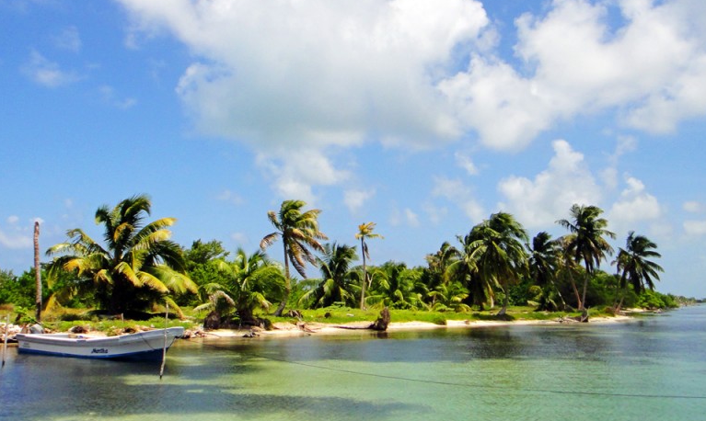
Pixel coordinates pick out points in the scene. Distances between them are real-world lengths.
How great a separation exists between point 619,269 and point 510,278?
27.9 m

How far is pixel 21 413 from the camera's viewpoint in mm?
13480

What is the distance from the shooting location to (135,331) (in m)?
27.6

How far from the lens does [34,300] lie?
1521 inches

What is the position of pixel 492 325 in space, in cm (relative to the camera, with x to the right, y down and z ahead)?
(1274, 1052, 4911)

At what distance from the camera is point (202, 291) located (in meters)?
37.2

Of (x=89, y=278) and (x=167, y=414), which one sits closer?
(x=167, y=414)

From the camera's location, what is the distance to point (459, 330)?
4256cm

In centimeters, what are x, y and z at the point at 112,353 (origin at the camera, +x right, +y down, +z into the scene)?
(-983, 590, 2294)

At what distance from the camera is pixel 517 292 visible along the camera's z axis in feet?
248

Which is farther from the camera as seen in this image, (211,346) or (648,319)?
(648,319)

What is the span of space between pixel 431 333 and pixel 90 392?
27239 millimetres

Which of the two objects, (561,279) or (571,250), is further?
(561,279)

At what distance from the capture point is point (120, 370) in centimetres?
2061

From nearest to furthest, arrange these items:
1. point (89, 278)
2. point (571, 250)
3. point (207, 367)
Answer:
1. point (207, 367)
2. point (89, 278)
3. point (571, 250)

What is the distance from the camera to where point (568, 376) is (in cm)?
1892

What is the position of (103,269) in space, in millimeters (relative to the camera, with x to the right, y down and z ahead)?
(-14733, 3555, 33203)

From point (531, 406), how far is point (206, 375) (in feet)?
36.4

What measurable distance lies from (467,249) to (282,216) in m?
24.5

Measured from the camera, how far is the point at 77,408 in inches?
551

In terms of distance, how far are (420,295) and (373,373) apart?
36565 millimetres

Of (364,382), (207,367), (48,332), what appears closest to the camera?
(364,382)

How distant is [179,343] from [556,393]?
820 inches
